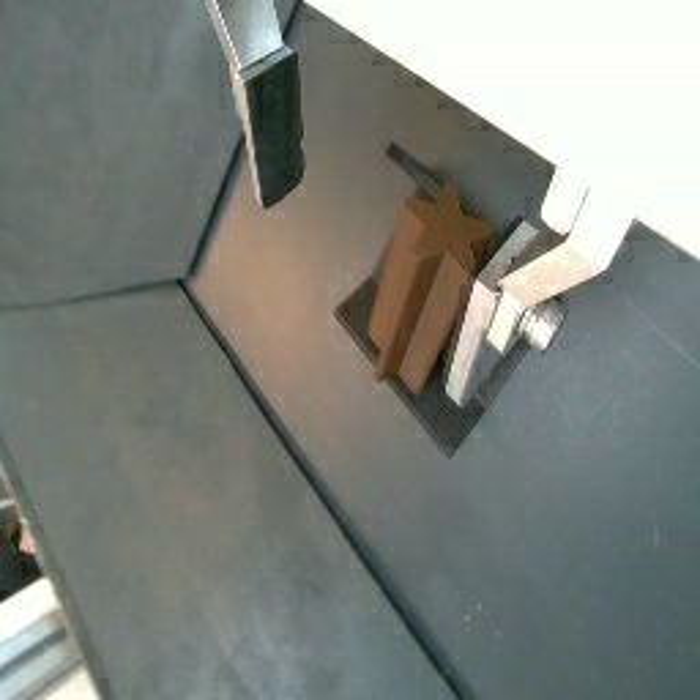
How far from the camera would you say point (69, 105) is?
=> 381 mm.
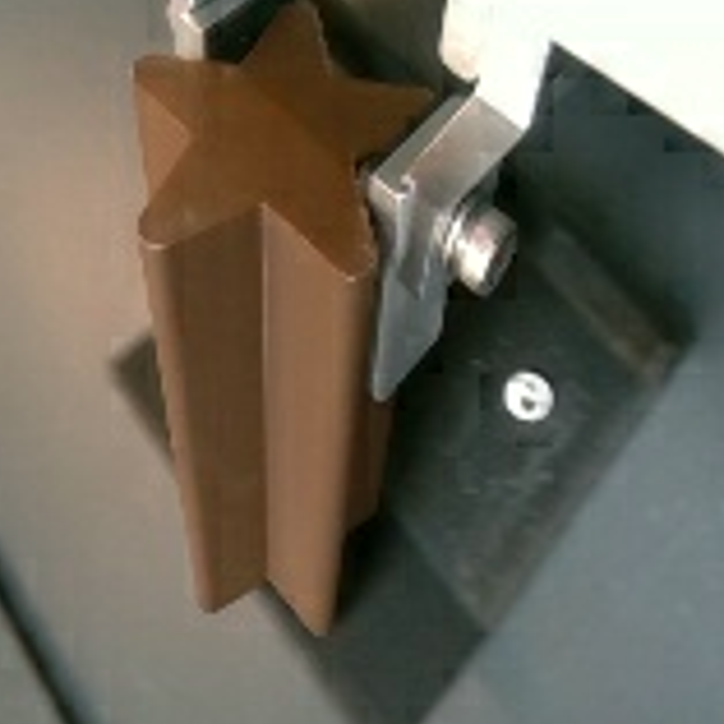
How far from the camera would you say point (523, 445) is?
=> 192 mm.
